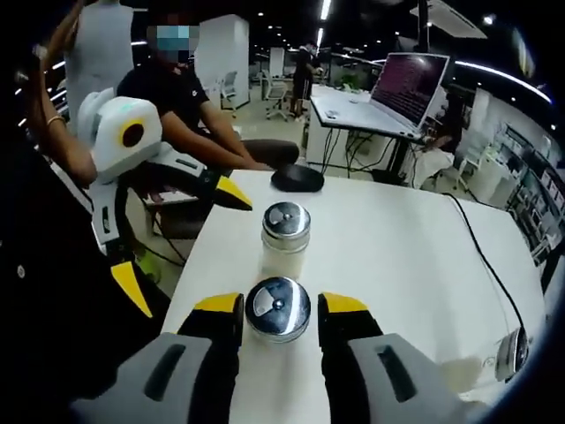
The photo places the black mouse at a depth of 0.344 metres.
A ruler laid along the black mouse would read about 0.102 metres.
The open laptop sits 0.348 metres from the camera.
